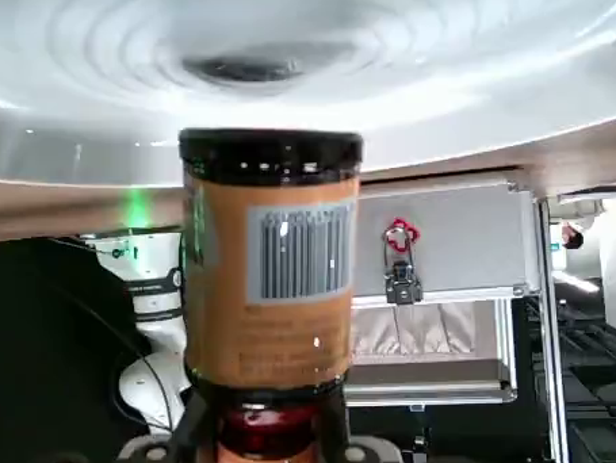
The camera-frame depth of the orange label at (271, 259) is 0.110 m.
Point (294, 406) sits 0.118 m from the camera.
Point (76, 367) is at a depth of 1.124 m.
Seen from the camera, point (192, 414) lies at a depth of 0.127 m.
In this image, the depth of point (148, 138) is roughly 0.181 m.
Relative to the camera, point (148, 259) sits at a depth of 1.169 m.
